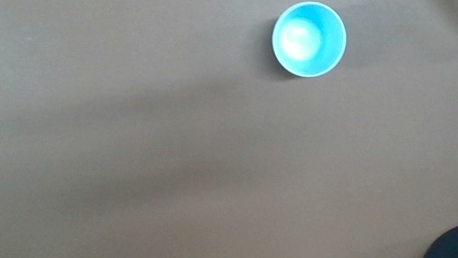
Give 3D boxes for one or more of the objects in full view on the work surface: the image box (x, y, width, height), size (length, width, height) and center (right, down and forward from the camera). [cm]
- light blue cup: [273, 2, 73, 76], [8.2, 7.6, 5.2], [9.1, -10.4, 48.4] cm

